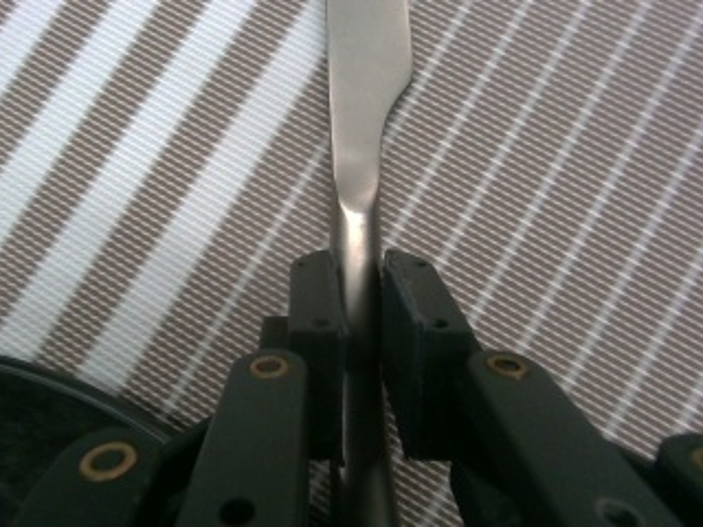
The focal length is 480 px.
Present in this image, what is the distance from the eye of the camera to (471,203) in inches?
4.60

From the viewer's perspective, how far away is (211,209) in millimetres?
114

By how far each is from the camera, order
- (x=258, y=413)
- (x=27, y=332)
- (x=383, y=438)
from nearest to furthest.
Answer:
(x=258, y=413) < (x=383, y=438) < (x=27, y=332)

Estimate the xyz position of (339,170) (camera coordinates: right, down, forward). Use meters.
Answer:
(-0.003, -0.019, 0.099)

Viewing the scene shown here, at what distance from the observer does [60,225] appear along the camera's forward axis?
0.113 meters

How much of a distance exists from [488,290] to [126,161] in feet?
0.307

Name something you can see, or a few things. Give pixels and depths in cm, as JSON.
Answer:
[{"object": "striped placemat", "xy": [618, 198], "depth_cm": 11.8}, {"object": "metal knife", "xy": [361, 121], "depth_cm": 9.5}]

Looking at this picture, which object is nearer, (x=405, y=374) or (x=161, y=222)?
(x=405, y=374)

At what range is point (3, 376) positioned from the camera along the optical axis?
0.085 meters

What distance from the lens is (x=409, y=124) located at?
0.118 meters

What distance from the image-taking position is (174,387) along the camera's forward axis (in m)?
0.110

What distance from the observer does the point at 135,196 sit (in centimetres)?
11.4

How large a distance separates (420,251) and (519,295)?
0.082 ft

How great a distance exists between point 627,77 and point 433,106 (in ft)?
0.156

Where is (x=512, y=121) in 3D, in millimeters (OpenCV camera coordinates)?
(39, -35, 119)

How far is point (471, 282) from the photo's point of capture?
0.375 ft
